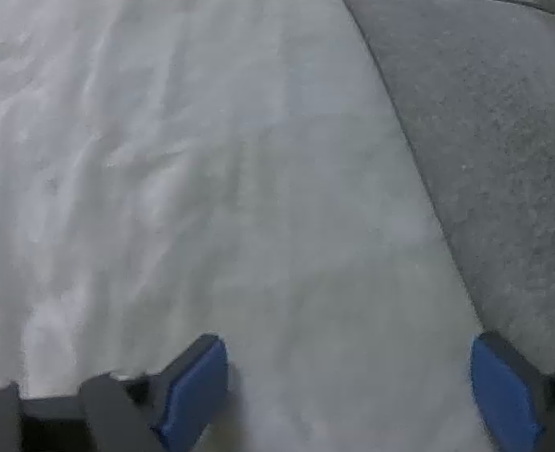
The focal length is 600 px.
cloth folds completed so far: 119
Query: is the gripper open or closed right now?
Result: the gripper is open.
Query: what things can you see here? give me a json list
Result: ["light grey cloth", "darker grey fabric surface", "gripper fingers with blue pads"]
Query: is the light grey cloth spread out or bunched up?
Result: spread out, slightly wrinkled
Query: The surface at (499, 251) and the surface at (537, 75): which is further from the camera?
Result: The surface at (537, 75).
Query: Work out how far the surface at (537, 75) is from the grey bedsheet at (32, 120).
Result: 210 millimeters.
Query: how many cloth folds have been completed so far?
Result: 119 folds
